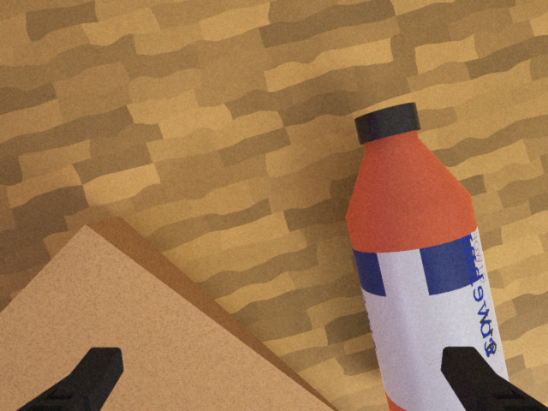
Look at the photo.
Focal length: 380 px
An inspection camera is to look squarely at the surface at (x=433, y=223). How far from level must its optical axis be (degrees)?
Approx. 85 deg
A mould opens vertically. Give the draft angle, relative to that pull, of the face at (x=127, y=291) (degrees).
Approx. 76 deg
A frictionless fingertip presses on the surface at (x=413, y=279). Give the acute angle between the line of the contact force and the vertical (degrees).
Approx. 28 deg
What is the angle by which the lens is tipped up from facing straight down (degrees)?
Approx. 6 deg
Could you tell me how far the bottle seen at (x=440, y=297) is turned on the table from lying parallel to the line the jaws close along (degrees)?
Approx. 77 deg
